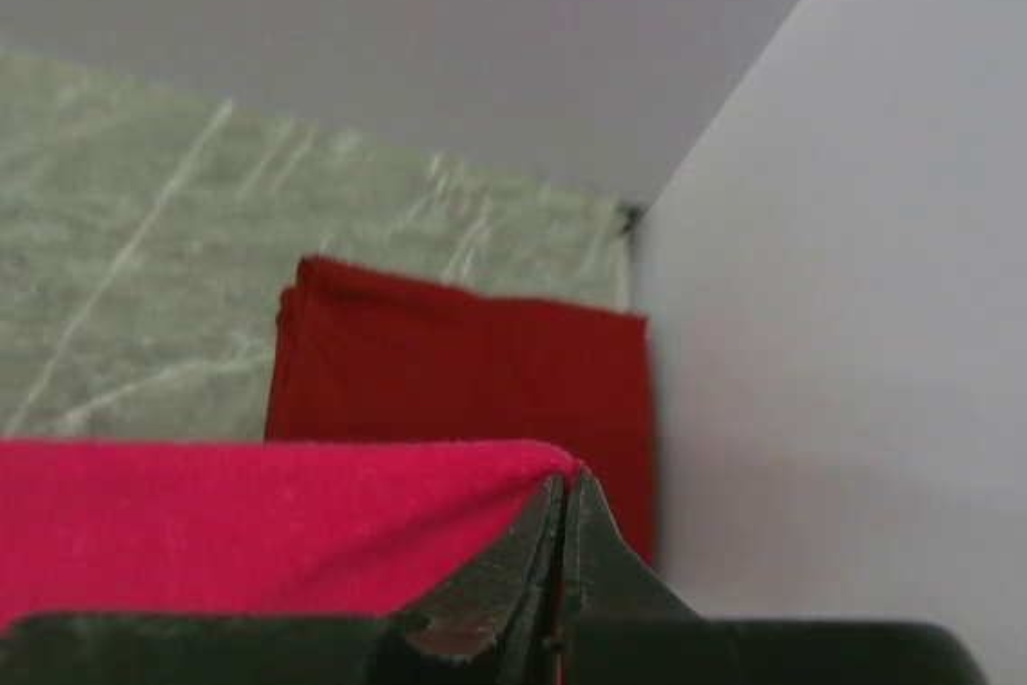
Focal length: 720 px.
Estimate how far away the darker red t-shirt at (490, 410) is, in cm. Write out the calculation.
Physical size ≈ 27.7 cm
Edges: (275, 370), (656, 442)
Apparent size = √((656 - 275)² + (442 - 370)²) = 388 px
Distance = focal length × physical size / apparent size = 720 × 27.7 / 388 = 51.4 cm
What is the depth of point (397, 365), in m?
0.503
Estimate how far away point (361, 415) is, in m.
0.481
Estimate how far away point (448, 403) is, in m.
0.506
